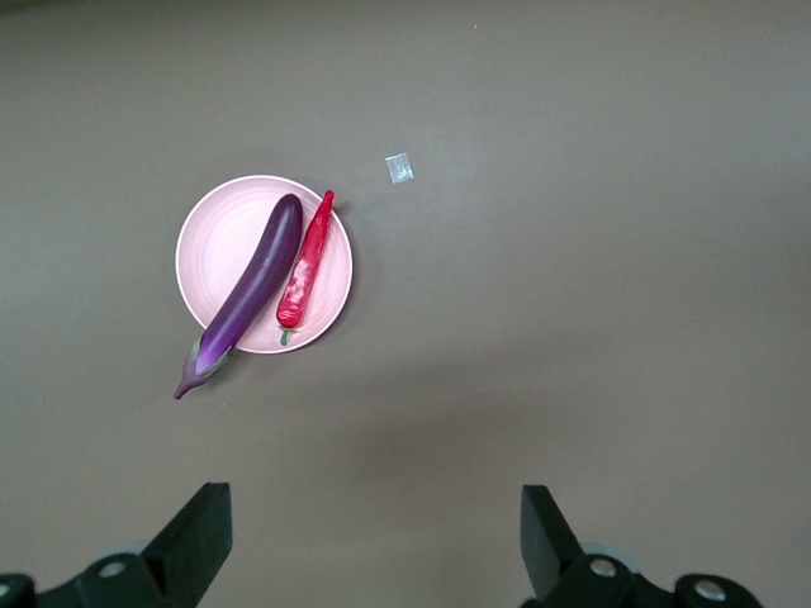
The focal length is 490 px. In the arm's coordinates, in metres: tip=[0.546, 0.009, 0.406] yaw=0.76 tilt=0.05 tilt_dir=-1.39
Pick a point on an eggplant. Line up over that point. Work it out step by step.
Eggplant: at (249, 291)
Where the gripper would land: (411, 316)
Error right in the image ≈ -0.172 m
Error up in the image ≈ 0.037 m
Image right, in the arm's axes = (cos(yaw), sin(yaw)) = (cos(0.76), sin(0.76)) = (0.725, 0.689)
Image up, in the arm's axes = (-sin(yaw), cos(yaw)) = (-0.689, 0.725)
Move = error right · image right + error up · image up = -0.172 · (0.725, 0.689) + 0.037 · (-0.689, 0.725) = (-0.150, -0.092) m
Goal = tip + move = (0.546, 0.009) + (-0.150, -0.092) = (0.396, -0.083) m
Distance to move = √((-0.150)² + (-0.092)²) = 0.176 m
Lined up before moving (within 0.02 m)? 0.176 ≥ 0.02, so no
